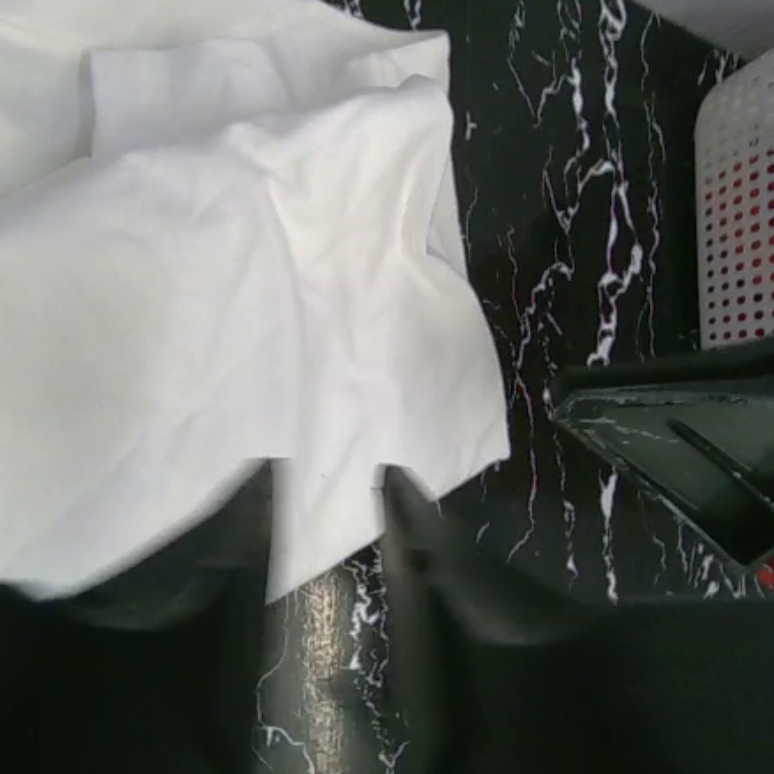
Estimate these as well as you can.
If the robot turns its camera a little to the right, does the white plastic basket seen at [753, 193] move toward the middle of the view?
yes
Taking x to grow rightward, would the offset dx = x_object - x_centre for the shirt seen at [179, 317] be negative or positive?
negative
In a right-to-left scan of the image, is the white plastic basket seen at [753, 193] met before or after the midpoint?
before
